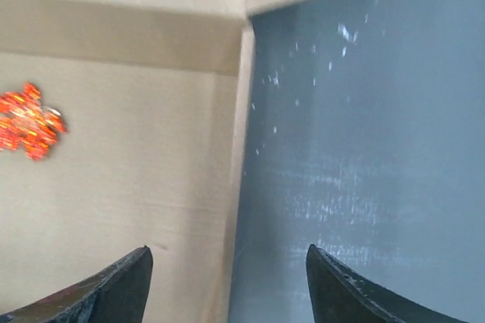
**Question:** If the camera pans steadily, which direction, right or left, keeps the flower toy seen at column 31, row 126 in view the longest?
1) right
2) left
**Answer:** 2

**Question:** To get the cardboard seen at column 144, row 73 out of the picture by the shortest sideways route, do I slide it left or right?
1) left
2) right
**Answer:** 1

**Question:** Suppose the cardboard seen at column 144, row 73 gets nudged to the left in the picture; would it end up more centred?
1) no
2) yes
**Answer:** 1

